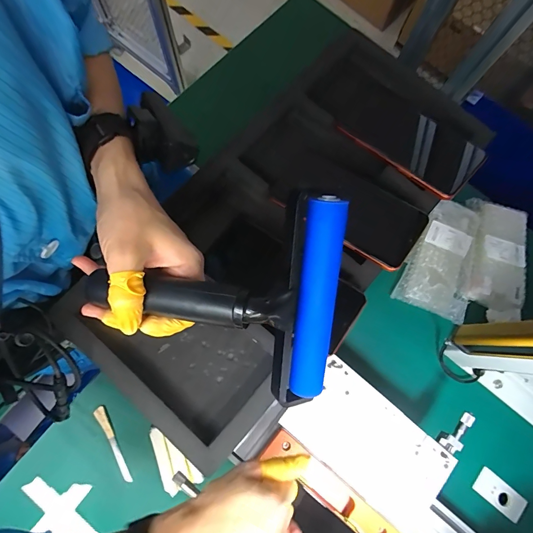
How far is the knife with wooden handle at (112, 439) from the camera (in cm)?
51.0
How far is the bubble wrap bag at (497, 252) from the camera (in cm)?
56.3
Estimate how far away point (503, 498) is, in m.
0.52
